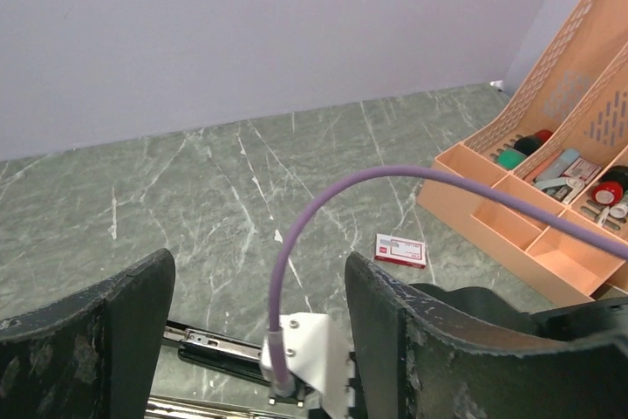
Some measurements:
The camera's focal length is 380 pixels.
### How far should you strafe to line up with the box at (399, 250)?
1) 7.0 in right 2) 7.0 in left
1

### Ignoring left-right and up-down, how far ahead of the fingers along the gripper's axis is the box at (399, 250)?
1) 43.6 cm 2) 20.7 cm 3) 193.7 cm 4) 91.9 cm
2

